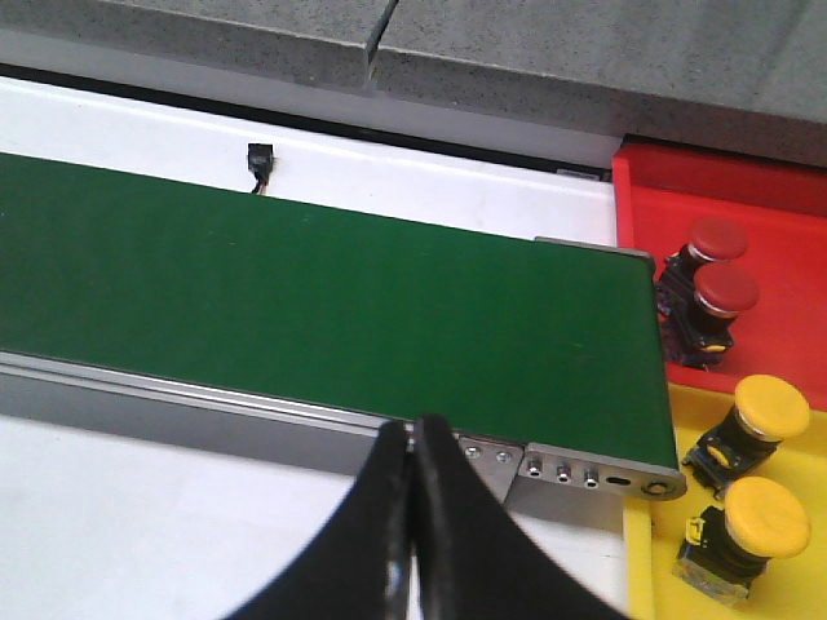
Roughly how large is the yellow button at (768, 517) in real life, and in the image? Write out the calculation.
Real size ≈ 3.6 cm
Edge pixels: (725, 517), (806, 517)
Size in pixels = 806 - 725 = 81 px
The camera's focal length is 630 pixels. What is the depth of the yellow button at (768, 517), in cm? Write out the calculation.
Depth = focal length · real size / size in pixels = 630 · 3.6 / 81 = 28.0 cm
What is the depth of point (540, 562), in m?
0.071
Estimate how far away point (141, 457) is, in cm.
37.1
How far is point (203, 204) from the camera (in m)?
0.411
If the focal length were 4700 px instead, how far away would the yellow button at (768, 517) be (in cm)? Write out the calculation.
Depth = focal length · real size / size in pixels = 4700 · 3.6 / 81 = 208.9 cm
